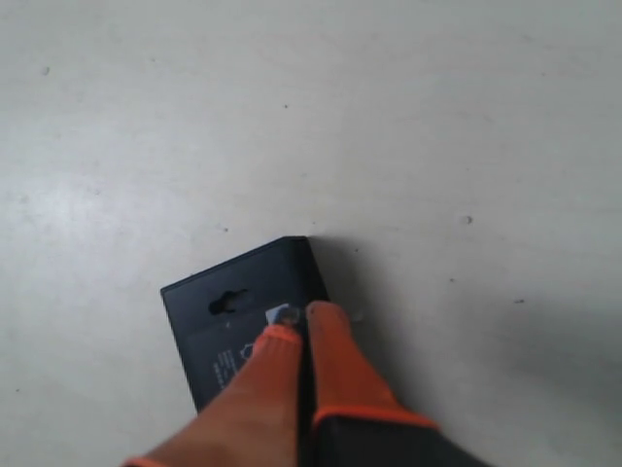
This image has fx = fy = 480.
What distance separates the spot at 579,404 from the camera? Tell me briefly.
14.9 centimeters from the camera.
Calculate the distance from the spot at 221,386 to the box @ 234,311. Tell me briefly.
Roughly 2.5 centimeters.
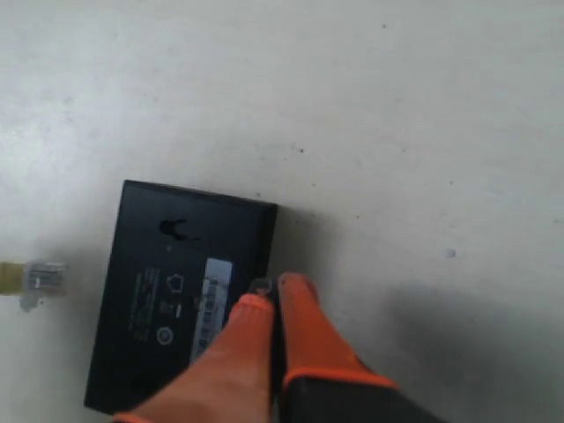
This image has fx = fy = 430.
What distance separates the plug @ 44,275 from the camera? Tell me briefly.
18.4 centimeters from the camera.
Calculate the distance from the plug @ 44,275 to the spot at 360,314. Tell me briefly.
Roughly 13.2 centimeters.
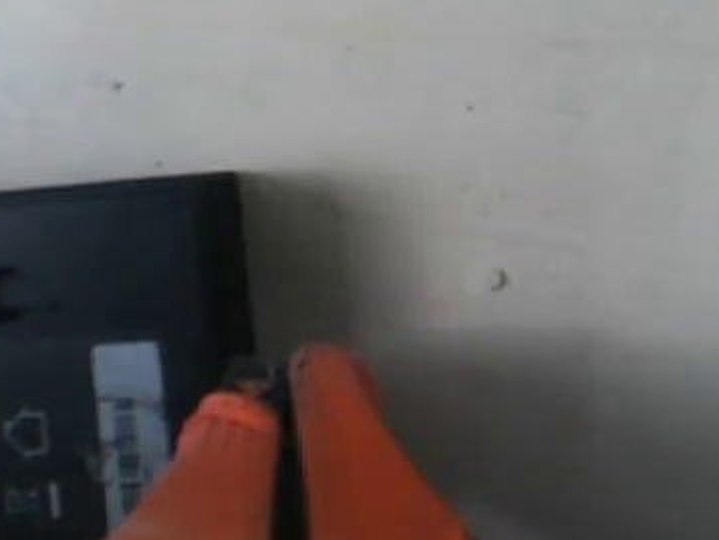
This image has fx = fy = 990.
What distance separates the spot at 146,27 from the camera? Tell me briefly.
14.6 centimeters from the camera.
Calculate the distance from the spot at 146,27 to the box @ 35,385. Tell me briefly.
Roughly 5.6 centimeters.
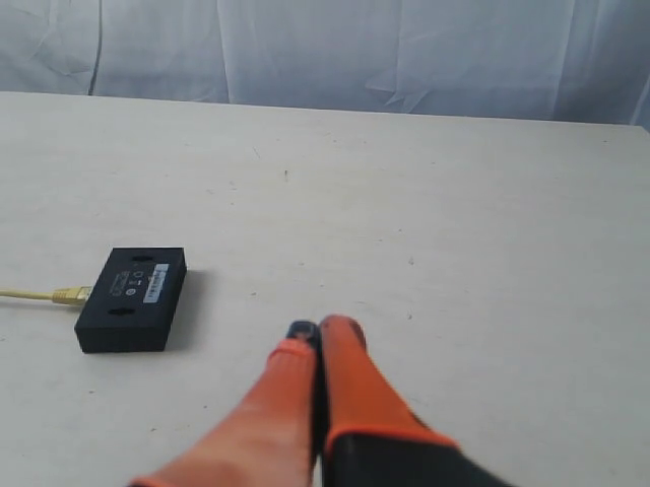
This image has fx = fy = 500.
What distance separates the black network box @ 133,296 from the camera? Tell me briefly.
33.6 centimeters from the camera.
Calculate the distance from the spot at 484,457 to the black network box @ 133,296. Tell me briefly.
Roughly 23.6 centimeters.
